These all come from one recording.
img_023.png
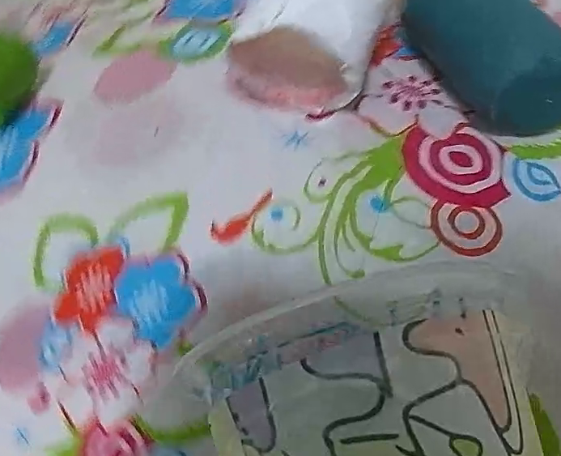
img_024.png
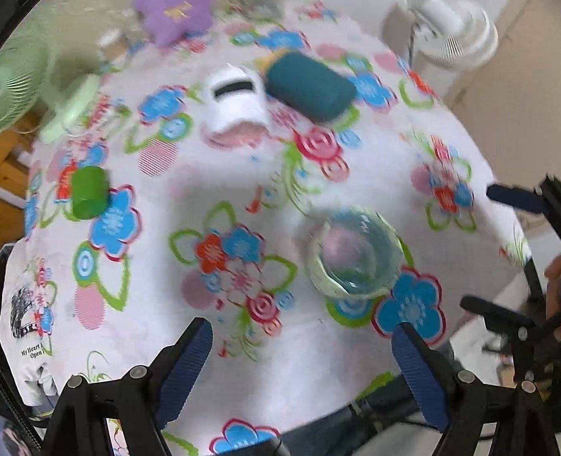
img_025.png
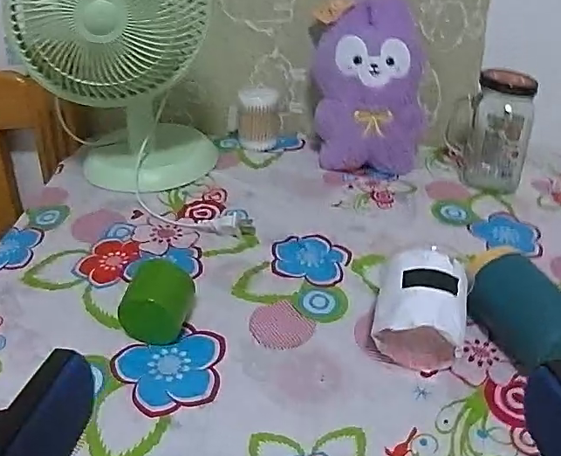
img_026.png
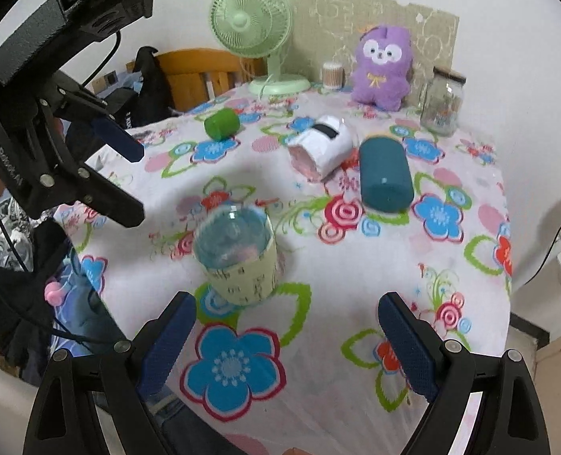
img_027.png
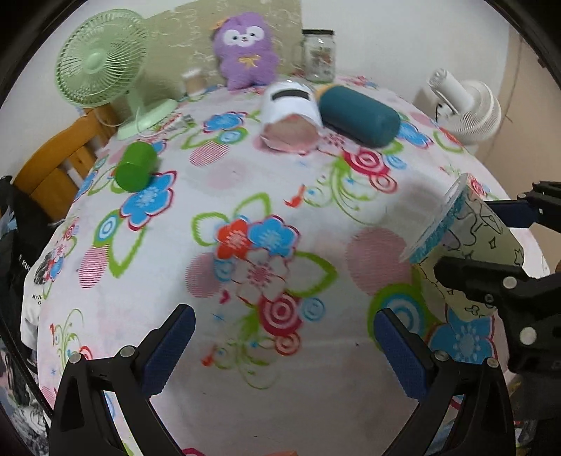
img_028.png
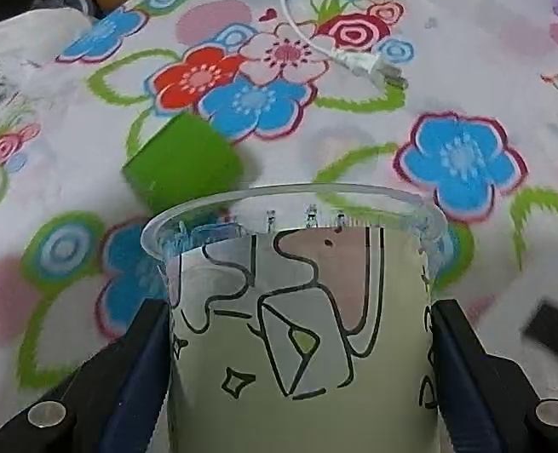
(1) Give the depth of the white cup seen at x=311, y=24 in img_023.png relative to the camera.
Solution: About 7.9in
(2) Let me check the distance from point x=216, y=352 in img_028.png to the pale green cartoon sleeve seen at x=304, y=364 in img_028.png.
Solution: About 0.7in
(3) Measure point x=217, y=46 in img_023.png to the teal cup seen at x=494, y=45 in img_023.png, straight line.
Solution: About 6.5in
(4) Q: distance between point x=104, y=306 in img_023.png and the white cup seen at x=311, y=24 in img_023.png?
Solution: About 5.5in
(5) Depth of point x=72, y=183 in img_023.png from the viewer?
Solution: About 9.3in
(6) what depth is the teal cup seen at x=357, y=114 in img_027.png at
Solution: About 8.1in
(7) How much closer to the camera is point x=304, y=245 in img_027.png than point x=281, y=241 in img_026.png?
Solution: 3.9in
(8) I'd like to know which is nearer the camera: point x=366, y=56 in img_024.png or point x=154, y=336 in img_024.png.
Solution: Point x=154, y=336 in img_024.png
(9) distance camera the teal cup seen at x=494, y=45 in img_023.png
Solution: About 7.9in
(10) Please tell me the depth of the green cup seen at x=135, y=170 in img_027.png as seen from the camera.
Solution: About 8.0in
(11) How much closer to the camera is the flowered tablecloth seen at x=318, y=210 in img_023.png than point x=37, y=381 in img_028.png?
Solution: 1.7in
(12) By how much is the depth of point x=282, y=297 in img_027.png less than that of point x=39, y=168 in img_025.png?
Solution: 25.2in
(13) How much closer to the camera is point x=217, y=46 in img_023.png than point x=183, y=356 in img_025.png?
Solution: 4.0in
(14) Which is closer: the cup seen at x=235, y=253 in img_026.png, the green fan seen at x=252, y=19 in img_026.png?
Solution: The cup
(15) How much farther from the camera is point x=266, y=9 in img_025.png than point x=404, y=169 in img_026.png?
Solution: 16.2in
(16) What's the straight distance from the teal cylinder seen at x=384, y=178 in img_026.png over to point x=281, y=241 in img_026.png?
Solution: About 5.2in
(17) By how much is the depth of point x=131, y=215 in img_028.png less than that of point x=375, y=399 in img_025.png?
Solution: 2.5in
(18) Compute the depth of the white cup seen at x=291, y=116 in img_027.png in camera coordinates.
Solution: About 7.2in
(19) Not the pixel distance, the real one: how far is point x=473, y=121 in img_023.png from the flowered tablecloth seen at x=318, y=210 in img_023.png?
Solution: About 3.8in
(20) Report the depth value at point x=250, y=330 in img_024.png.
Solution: About 8.6in
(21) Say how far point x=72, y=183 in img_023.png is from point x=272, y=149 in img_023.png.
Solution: About 4.0in
